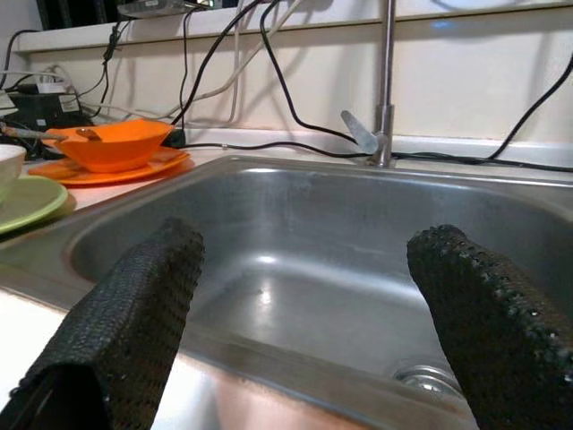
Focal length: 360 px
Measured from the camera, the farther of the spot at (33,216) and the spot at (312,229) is the spot at (312,229).
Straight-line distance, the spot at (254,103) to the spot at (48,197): 369 millimetres.
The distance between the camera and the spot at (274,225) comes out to 565 millimetres.
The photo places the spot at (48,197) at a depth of 403 millimetres.
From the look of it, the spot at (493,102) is 482 millimetres from the camera.
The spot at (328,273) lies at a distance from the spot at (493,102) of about 330 millimetres.
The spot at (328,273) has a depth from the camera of 546 millimetres.
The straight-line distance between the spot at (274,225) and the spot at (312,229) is 60 millimetres.
